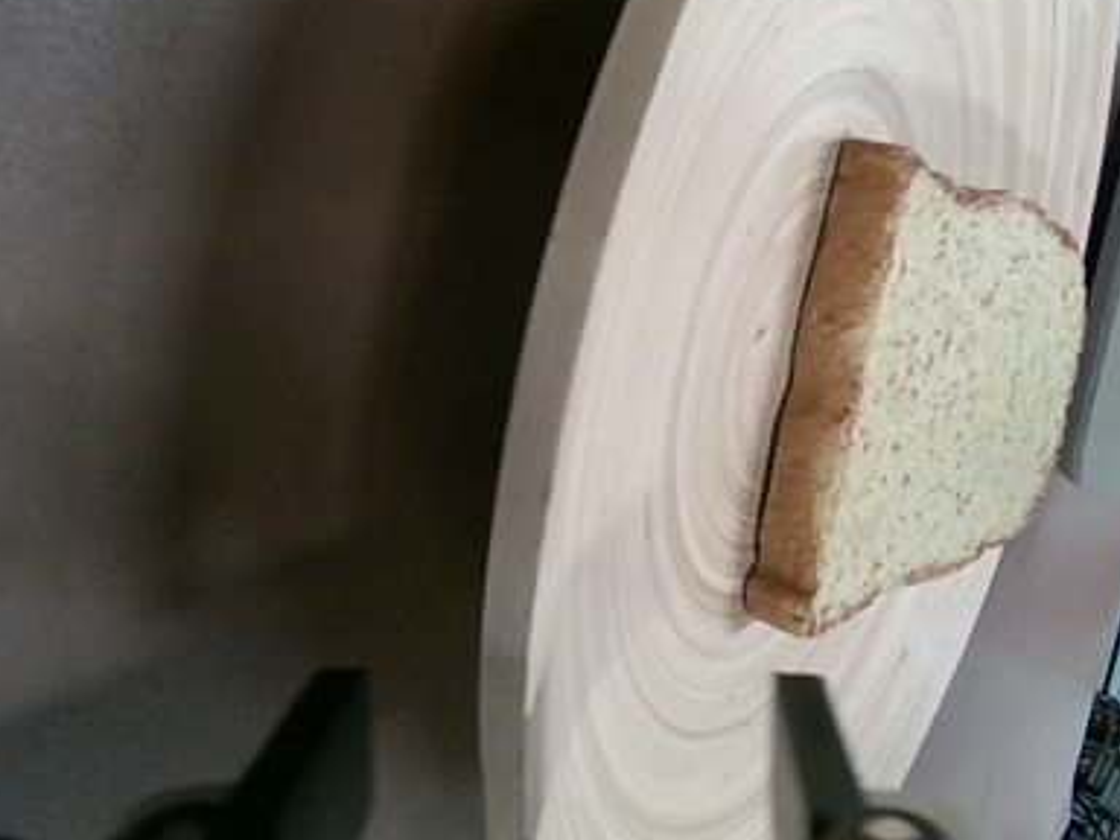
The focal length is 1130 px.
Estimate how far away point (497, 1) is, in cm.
17.6
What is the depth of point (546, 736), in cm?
15.8
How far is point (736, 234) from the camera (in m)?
0.223
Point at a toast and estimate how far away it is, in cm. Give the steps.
Location: (937, 389)
Endpoints: (883, 594), (970, 186)
Size in pixels = sqrt((970 - 883)^2 + (594 - 186)^2) = 417 px
Physical size ≈ 10.7 cm
Depth = focal length * physical size / size in pixels = 1130 * 10.7 / 417 = 29.0 cm
